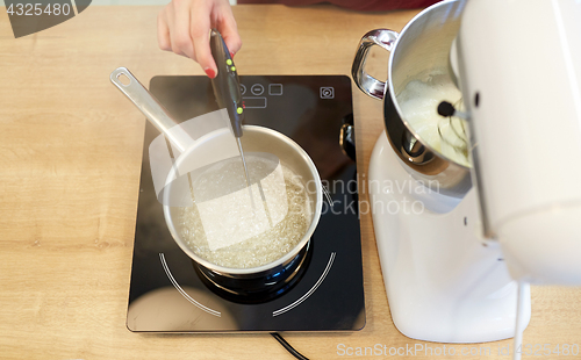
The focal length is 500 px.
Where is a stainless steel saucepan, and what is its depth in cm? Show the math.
Pixel: (250, 142)
Endpoints: (122, 67), (292, 281)
Size in pixels = sqrt((292 - 122)**2 + (281 - 67)**2) = 273 px
True size ~ 32.4 cm
Depth = focal length * true size / size in pixels = 500 * 32.4 / 273 = 59.3 cm
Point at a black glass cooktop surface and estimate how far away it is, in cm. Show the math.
Pixel: (329, 243)
Endpoints: (210, 331), (317, 76)
Size in pixels = sqrt((317 - 210)**2 + (331 - 76)**2) = 277 px
True size ~ 34.0 cm
Depth = focal length * true size / size in pixels = 500 * 34.0 / 277 = 61.4 cm
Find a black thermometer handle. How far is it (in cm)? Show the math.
Pixel: (227, 83)
Endpoints: (214, 29), (239, 136)
Size in pixels = sqrt((239 - 214)**2 + (136 - 29)**2) = 110 px
True size ~ 11.7 cm
Depth = focal length * true size / size in pixels = 500 * 11.7 / 110 = 53.2 cm
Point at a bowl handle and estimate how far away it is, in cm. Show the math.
Pixel: (361, 56)
Endpoints: (365, 92), (379, 29)
Size in pixels = sqrt((379 - 365)**2 + (92 - 29)**2) = 65 px
True size ~ 7.4 cm
Depth = focal length * true size / size in pixels = 500 * 7.4 / 65 = 56.9 cm
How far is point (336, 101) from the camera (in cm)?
70.3
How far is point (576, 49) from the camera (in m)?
0.357
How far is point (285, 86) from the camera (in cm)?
71.2
